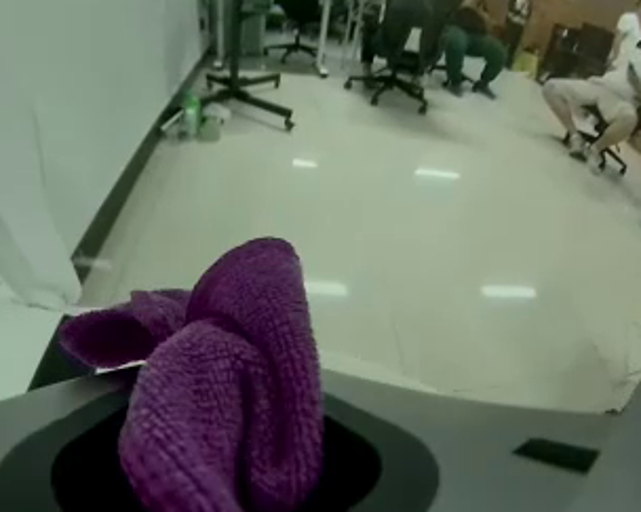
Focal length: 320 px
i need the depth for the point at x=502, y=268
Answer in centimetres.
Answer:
129.9 cm
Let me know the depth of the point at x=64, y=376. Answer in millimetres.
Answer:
181 mm
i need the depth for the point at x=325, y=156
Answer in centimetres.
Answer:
158.1 cm
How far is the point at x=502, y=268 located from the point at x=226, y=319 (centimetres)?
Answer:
143.5 cm
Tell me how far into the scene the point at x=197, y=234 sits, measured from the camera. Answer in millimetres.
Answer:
1026 mm
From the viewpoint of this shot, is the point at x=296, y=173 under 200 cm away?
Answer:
yes
